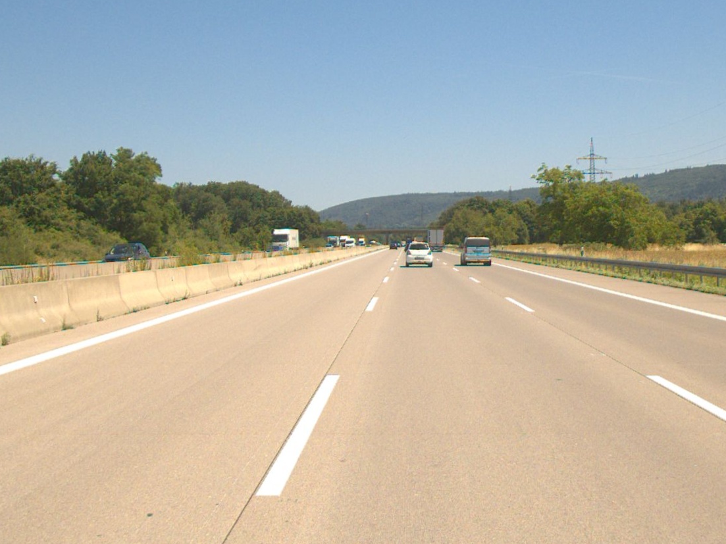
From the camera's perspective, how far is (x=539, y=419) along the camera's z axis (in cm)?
922

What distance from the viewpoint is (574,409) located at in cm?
978

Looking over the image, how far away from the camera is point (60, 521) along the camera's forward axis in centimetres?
608

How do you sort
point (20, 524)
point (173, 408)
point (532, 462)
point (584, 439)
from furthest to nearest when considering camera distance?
point (173, 408) > point (584, 439) > point (532, 462) > point (20, 524)

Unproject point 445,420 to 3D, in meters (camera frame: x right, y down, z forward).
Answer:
(0.73, 1.23, 9.28)

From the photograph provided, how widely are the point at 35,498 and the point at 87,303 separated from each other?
14790 millimetres

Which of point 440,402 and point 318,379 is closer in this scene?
point 440,402

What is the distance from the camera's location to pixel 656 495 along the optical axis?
6427 millimetres

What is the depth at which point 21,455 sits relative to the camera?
314 inches

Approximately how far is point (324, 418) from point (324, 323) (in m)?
10.7

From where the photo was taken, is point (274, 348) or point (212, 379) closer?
point (212, 379)

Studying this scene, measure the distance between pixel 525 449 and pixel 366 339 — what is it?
9144mm

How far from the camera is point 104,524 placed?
19.7ft

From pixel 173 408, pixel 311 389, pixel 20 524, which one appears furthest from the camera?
pixel 311 389

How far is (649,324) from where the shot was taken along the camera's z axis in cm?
1983

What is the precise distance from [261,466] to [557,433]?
2.56 m

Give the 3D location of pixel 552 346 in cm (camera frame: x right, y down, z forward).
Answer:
(281, 106, 1566)

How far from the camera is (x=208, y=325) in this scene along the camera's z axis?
2000 cm

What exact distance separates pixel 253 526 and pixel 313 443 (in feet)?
7.66

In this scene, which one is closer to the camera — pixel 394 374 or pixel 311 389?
pixel 311 389

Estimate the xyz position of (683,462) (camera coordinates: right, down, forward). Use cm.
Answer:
(226, 128, 739)

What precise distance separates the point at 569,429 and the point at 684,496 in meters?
2.38

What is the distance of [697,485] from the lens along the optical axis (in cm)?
667
